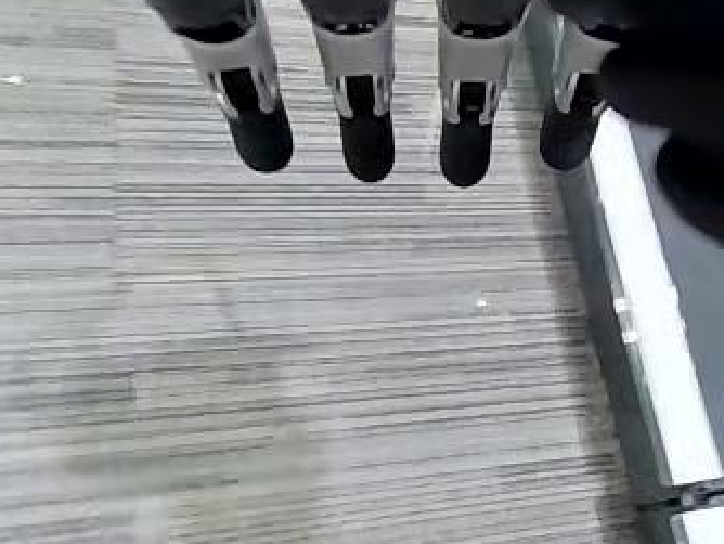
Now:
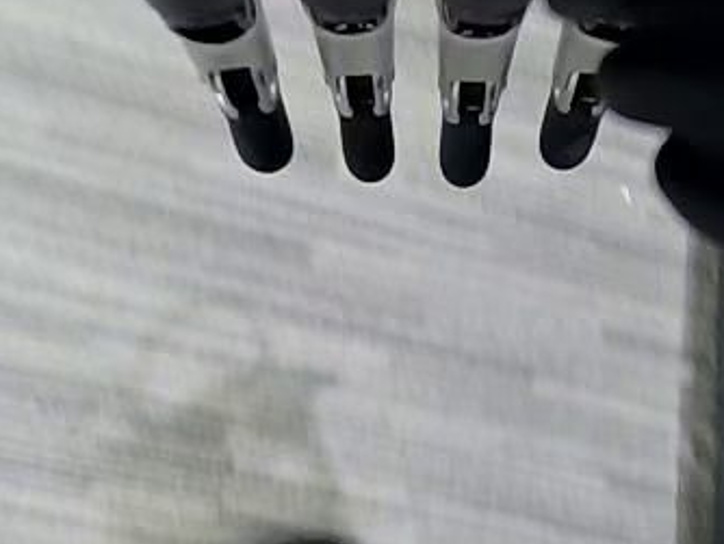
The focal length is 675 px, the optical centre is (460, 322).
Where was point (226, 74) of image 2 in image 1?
on the gripper
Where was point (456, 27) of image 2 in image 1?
on the gripper
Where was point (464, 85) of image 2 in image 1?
on the gripper
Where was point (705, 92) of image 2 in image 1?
on the gripper
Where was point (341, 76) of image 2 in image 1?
on the gripper
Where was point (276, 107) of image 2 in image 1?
on the gripper
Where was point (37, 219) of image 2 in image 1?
out of view
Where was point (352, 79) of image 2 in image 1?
on the gripper
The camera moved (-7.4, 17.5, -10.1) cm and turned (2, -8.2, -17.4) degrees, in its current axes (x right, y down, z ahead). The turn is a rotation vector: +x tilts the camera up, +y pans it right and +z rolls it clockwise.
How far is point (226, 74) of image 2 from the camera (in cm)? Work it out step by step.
In image 1: it moves with the camera, so can't triangulate
Depth ≈ 15.0 cm
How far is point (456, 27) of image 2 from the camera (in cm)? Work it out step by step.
In image 1: it moves with the camera, so can't triangulate
Depth ≈ 13.4 cm
